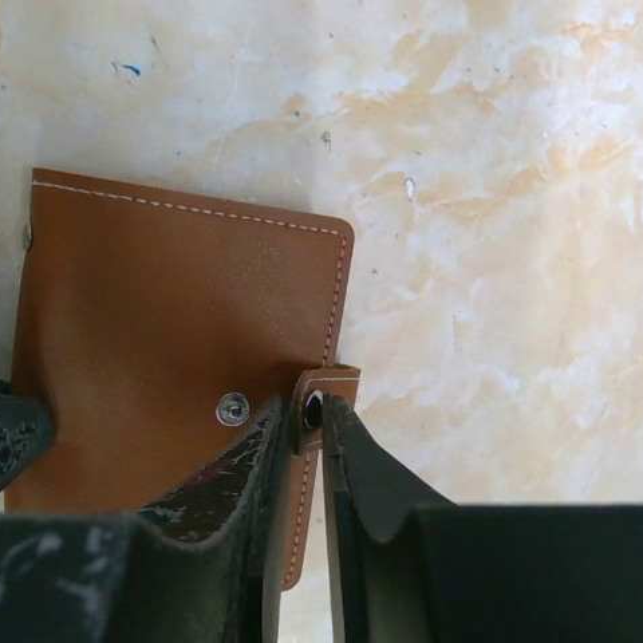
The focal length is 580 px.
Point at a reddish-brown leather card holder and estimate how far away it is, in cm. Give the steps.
Pixel: (182, 288)
Edge pixels: (14, 338), (306, 371)
Size in the image = sqrt((306 - 14)^2 + (371 - 338)^2) = 294 px
True size ≈ 7.3 cm
Distance from the camera = focal length * true size / size in the image = 580 * 7.3 / 294 = 14.4 cm
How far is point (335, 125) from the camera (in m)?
0.163
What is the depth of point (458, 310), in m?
0.191
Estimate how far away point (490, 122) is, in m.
0.182
